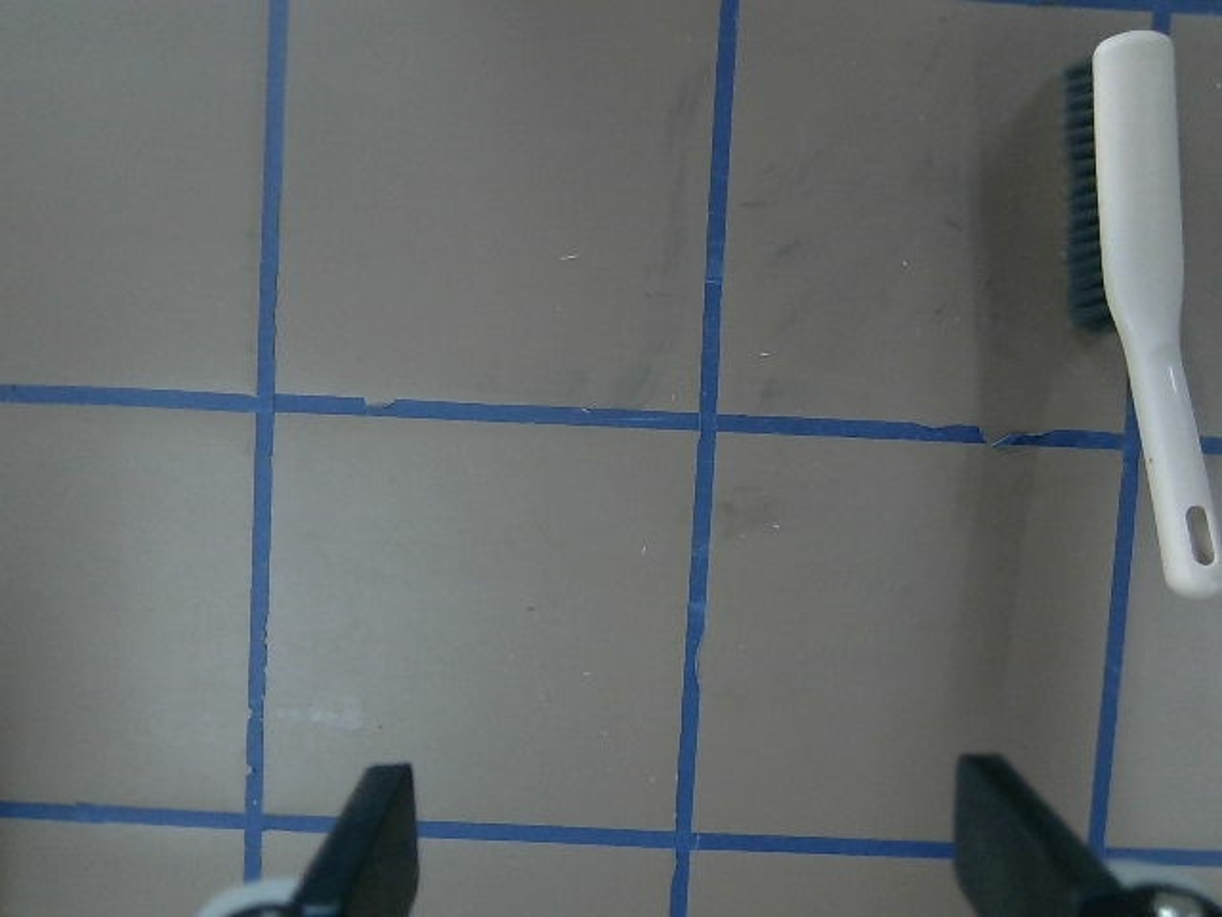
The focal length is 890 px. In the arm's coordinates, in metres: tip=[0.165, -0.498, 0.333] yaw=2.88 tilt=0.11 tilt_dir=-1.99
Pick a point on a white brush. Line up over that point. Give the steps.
White brush: at (1150, 289)
Going straight down, the gripper lands at: (633, 567)
Offset right in the picture: about 0.256 m
Offset up in the picture: about 0.137 m
Picture right, in the arm's axes = (cos(yaw), sin(yaw)) = (cos(2.88), sin(2.88)) = (-0.966, 0.259)
Picture up, in the arm's axes = (-sin(yaw), cos(yaw)) = (-0.259, -0.966)
Move = offset right * picture right + offset up * picture up = 0.256 * (-0.966, 0.259) + 0.137 * (-0.259, -0.966) = (-0.283, -0.066) m
Goal = tip + move = (0.165, -0.498) + (-0.283, -0.066) = (-0.118, -0.564) m
Length of the move = sqrt((-0.283)^2 + (-0.066)^2) = 0.291 m
Lined up before moving (within 0.02 m)? 0.291 >= 0.02, so no
